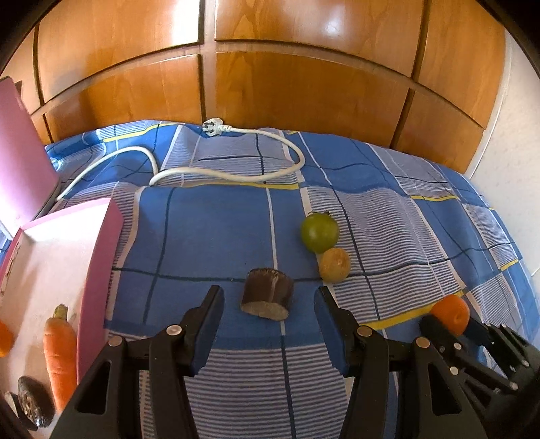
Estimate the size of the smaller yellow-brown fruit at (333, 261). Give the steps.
True span ≈ 2.6 cm
Edge pixels: (332, 248), (336, 283)
Apparent span = √((336 - 332)² + (283 - 248)²) = 35 px
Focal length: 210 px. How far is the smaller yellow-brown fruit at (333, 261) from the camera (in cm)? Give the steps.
Distance from the camera = focal length × true span / apparent span = 210 × 2.6 / 35 = 15.6 cm
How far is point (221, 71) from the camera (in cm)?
24.0
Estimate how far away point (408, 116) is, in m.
0.30
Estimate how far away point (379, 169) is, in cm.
26.5
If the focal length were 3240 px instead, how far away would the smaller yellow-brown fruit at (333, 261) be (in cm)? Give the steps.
Distance from the camera = focal length × true span / apparent span = 3240 × 2.6 / 35 = 240.7 cm
